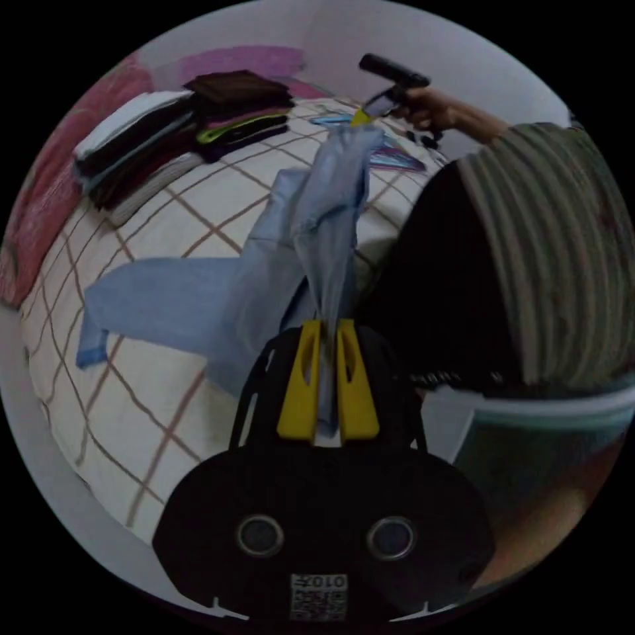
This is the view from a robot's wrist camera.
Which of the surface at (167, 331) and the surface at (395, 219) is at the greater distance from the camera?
surface at (395, 219)
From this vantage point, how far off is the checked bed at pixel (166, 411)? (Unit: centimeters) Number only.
26.7
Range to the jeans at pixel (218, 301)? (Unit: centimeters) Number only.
33.9
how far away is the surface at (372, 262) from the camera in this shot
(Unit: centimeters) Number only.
46.1
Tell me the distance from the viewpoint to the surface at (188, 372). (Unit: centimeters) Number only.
29.7
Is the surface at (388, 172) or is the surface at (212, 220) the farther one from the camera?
surface at (388, 172)
